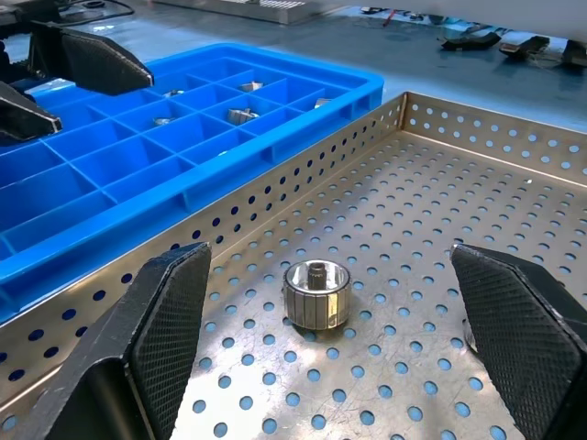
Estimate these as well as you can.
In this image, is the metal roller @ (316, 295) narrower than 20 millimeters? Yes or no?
No.
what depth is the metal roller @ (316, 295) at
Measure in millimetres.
It's 176 millimeters away.
